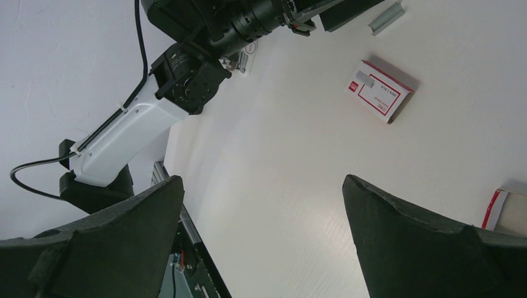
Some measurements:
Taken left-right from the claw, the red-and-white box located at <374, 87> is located 5 inches right.
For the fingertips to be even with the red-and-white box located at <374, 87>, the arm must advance 6 inches.
